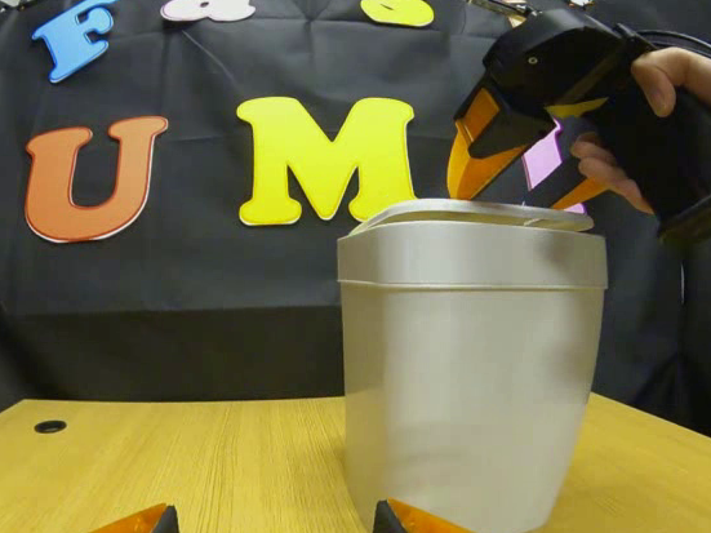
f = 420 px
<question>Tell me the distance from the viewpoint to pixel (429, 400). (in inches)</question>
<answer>9.0 in</answer>
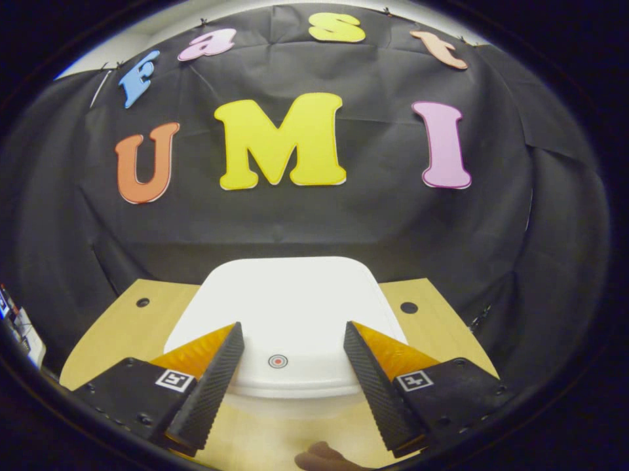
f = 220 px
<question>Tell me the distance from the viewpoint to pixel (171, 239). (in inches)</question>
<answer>22.8 in</answer>
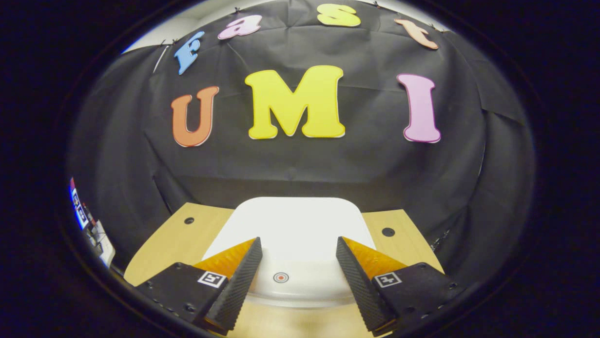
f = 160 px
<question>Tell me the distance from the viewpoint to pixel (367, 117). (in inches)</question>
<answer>18.8 in</answer>
